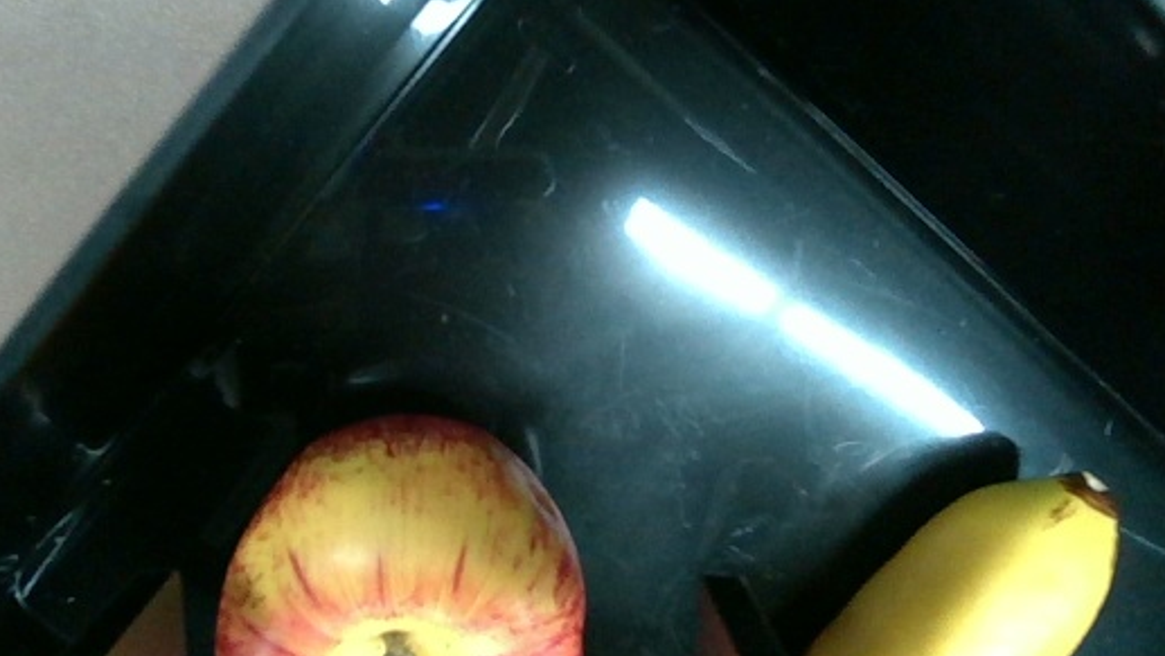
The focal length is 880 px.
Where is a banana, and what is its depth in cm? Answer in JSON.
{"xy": [961, 632], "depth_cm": 19.0}
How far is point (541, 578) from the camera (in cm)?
15.7
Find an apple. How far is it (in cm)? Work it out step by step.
Location: (404, 612)
Edges: (222, 601), (580, 637)
Apparent span = sqrt((580 - 222)**2 + (637 - 601)**2) = 360 px
Physical span ~ 6.6 cm
Distance = focal length * physical span / apparent span = 880 * 6.6 / 360 = 16.1 cm
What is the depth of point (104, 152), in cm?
20.2
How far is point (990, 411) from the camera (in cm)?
22.1
